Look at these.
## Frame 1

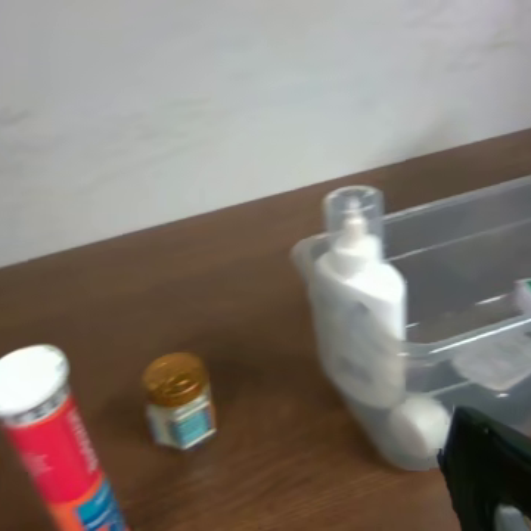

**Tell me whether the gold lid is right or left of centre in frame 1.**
Left

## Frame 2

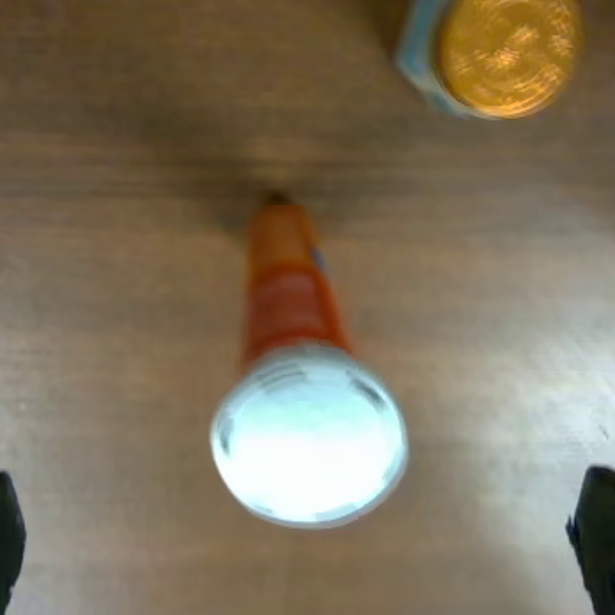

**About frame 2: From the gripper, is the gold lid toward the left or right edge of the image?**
Right

